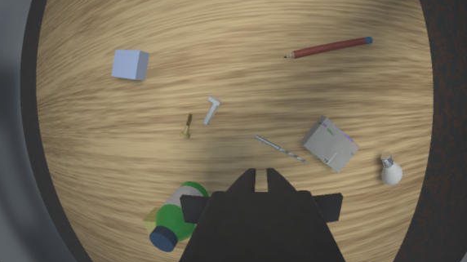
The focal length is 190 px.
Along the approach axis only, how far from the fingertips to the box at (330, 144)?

4.5 centimeters.

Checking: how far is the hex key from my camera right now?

22.7 centimeters.

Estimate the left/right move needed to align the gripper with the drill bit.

Right: 2.3 centimeters.

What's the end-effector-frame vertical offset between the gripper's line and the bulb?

Down: 2.9 centimeters.

